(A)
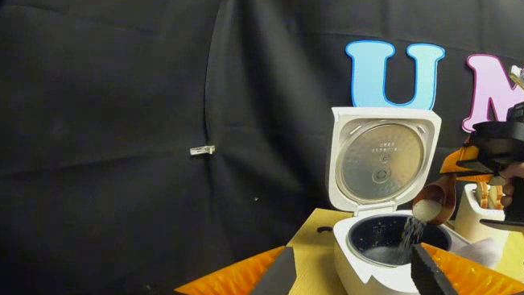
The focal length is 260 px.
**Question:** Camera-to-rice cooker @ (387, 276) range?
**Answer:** 28.4 cm

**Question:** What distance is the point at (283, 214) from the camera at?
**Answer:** 98.0 cm

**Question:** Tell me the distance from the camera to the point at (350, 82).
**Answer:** 76.9 cm

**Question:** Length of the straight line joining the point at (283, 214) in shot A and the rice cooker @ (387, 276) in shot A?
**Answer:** 70.6 cm

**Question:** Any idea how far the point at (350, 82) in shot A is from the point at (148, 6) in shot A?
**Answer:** 71.9 cm

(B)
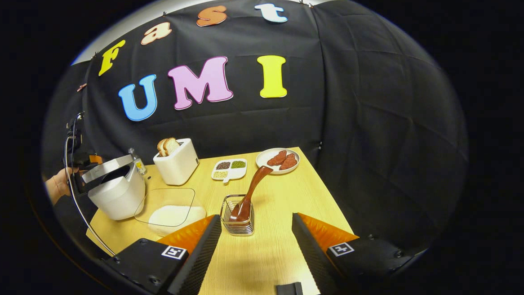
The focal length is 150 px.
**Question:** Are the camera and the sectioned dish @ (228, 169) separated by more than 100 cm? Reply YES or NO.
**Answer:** NO

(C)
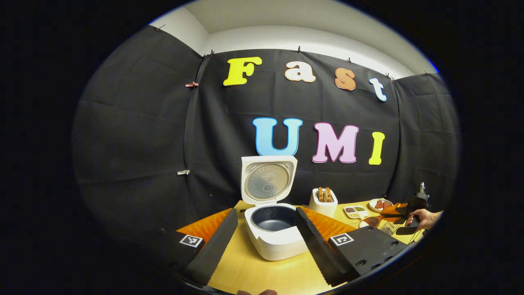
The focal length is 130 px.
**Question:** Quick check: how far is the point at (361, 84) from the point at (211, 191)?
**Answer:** 154.0 cm

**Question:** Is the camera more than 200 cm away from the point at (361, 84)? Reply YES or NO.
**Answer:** NO

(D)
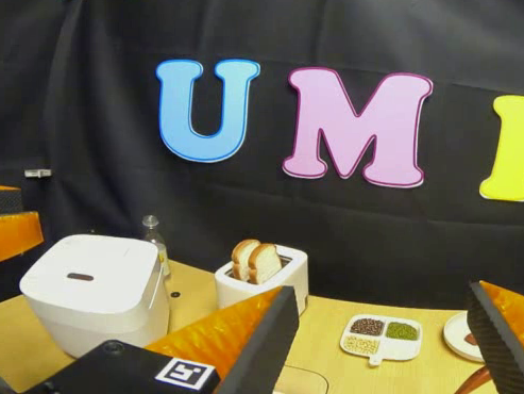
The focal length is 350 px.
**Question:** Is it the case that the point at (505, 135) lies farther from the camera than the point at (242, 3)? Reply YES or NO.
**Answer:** NO

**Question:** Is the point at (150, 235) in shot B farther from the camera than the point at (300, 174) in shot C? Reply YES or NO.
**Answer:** NO

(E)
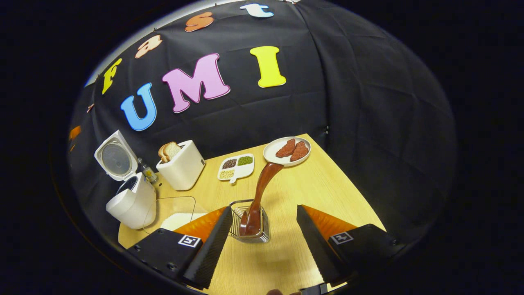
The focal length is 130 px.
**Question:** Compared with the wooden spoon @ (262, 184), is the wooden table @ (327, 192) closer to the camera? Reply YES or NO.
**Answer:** NO

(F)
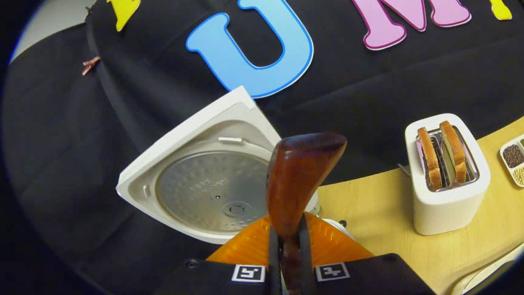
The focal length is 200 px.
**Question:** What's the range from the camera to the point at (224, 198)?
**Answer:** 24.8 cm

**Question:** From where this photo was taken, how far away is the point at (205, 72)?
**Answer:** 47.3 cm

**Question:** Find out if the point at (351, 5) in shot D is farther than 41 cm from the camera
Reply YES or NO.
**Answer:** YES

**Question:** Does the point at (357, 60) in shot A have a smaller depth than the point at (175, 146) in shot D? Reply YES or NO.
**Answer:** YES

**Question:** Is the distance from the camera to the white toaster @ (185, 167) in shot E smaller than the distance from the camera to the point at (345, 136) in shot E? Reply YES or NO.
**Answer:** YES

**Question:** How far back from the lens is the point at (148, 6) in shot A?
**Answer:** 63.2 cm

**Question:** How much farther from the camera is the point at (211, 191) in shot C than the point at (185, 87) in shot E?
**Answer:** 35.6 cm

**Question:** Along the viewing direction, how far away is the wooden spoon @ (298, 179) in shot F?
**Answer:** 8.9 cm

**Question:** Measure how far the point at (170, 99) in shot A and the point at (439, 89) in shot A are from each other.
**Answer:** 86.6 cm

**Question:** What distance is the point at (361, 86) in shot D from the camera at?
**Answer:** 75.5 cm

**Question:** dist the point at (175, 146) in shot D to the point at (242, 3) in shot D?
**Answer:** 48.5 cm

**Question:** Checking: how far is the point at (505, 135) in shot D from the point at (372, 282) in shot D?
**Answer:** 55.5 cm

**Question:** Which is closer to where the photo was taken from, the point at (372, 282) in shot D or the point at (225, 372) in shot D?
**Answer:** The point at (225, 372) in shot D

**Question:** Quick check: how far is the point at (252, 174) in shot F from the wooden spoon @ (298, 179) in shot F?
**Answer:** 13.9 cm

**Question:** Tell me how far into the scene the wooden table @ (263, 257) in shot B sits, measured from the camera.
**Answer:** 24.8 cm

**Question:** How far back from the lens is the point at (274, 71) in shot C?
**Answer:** 80.3 cm

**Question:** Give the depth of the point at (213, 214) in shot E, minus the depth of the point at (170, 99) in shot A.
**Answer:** -67.8 cm

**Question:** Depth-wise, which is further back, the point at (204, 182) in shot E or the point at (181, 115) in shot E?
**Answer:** The point at (181, 115) in shot E

